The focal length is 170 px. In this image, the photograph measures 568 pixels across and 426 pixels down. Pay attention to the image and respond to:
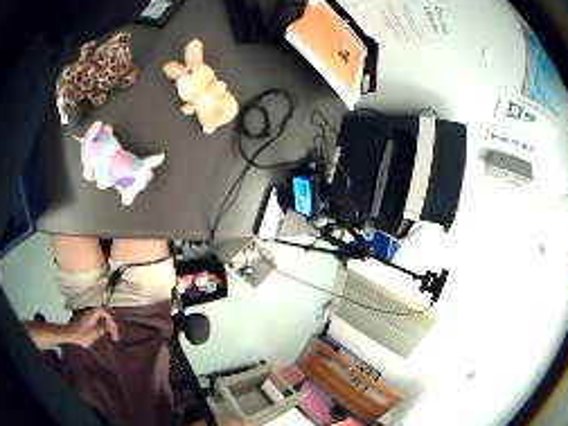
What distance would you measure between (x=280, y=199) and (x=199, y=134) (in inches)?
11.02

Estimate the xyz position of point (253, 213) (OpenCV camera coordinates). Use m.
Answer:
(-0.082, 0.000, 0.457)

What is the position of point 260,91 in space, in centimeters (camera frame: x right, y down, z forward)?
(-5.8, -29.8, 35.4)

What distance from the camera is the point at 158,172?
28.1 centimetres

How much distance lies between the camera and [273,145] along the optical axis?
16.99 inches

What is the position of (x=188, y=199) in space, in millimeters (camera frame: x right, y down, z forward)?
(-207, -27, 337)

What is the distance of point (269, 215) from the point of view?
18.83 inches

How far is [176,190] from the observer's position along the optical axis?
1.037ft

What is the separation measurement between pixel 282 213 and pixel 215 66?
42.4cm

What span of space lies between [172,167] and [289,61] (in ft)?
1.371

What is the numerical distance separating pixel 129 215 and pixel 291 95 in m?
0.495

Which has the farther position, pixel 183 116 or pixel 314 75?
pixel 314 75

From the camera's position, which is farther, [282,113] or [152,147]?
[282,113]

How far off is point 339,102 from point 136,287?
2.904 feet

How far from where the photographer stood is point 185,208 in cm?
34.0

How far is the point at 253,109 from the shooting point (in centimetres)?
35.9

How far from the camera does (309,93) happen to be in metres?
0.446

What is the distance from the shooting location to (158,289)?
1.322ft

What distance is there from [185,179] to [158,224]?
0.374 feet

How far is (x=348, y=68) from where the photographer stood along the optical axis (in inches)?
15.12

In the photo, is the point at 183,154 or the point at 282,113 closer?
the point at 183,154
